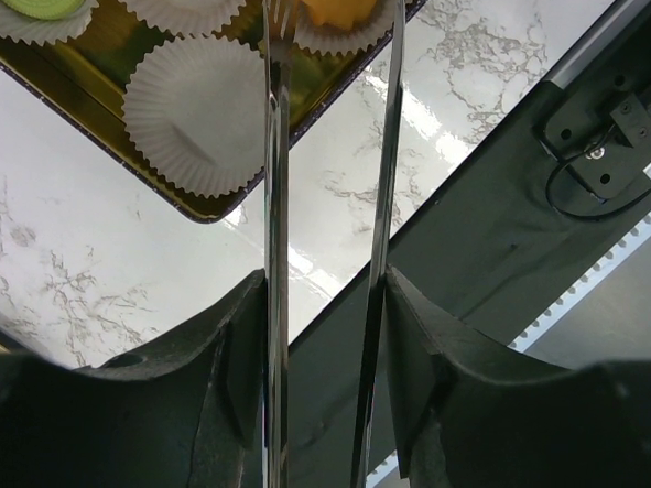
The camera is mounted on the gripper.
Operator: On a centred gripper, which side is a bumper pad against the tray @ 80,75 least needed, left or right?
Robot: Right.
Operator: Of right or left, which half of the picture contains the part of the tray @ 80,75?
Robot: Left.
